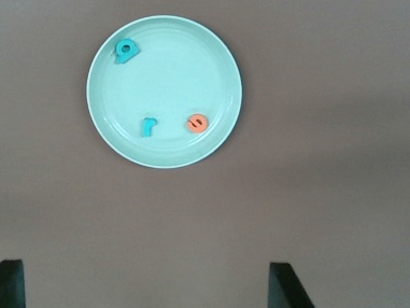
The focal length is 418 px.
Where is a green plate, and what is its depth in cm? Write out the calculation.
Location: (164, 92)
Opposite edges: (86, 92), (243, 92)
Size in the image = 243 - 86 = 157 px
Real size: about 20.1 cm
Distance from the camera = focal length * real size / size in the image = 418 * 20.1 / 157 = 53.5 cm
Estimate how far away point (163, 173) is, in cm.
58.7
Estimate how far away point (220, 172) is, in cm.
58.5
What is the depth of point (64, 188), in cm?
59.6
